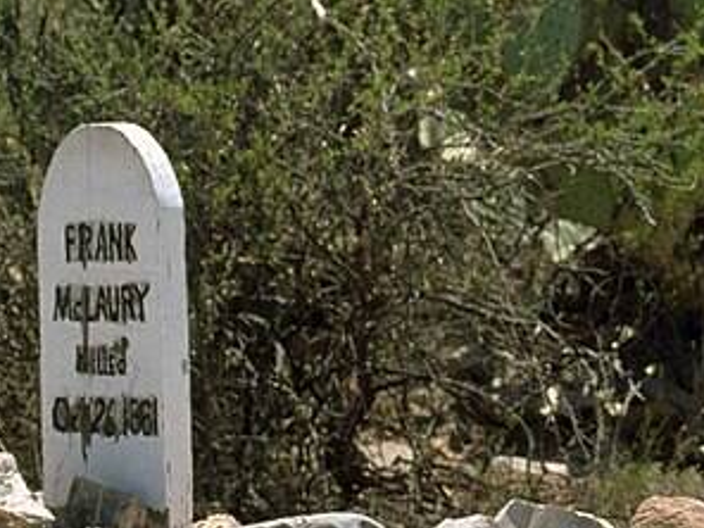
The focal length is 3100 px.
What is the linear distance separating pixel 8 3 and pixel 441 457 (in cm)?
220

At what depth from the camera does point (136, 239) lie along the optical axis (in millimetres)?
8085

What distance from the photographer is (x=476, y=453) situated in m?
11.0

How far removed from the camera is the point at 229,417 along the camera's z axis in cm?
1005

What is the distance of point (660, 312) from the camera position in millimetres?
12599

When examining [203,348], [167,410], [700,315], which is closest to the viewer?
[167,410]

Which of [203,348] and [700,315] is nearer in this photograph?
[203,348]

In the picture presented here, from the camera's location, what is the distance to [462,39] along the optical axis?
10484 millimetres

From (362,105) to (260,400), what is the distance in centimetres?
107

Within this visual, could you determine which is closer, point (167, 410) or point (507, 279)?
point (167, 410)

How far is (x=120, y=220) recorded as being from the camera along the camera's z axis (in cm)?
814

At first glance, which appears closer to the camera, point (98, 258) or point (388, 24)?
point (98, 258)

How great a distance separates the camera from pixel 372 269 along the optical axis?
396 inches

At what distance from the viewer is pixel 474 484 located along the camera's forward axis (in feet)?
34.6

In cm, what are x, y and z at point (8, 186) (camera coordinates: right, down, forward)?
(-116, -26, 1049)

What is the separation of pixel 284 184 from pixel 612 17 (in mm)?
3039

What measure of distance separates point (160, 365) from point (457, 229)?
7.59ft

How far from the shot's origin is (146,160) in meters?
8.07

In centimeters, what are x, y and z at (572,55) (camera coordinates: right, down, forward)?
(79, -75, 1111)

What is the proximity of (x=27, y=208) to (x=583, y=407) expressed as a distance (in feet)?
7.87

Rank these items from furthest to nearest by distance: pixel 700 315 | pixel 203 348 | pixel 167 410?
pixel 700 315 > pixel 203 348 > pixel 167 410

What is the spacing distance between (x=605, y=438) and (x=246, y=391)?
1.58m

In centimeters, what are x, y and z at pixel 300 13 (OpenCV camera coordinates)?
(-17, -82, 1020)
